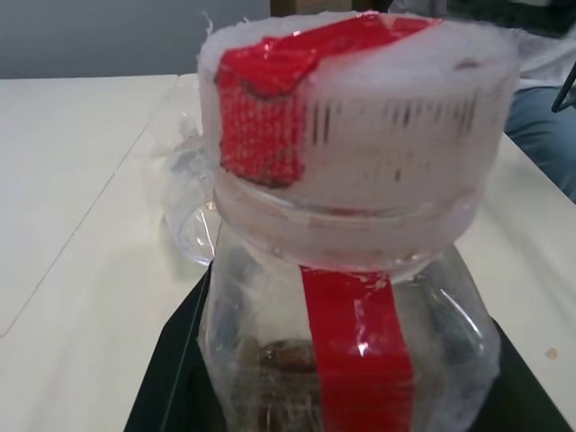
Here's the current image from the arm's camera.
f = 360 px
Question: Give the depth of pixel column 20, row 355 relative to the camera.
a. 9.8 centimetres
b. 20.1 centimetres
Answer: b

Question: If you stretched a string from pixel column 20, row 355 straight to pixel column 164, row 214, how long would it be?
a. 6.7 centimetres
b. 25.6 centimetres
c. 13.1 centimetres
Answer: c

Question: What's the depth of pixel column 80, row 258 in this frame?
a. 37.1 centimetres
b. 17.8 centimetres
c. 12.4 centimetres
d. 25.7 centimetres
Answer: d

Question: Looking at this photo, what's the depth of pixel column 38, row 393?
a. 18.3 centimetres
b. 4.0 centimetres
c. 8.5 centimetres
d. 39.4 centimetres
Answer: a

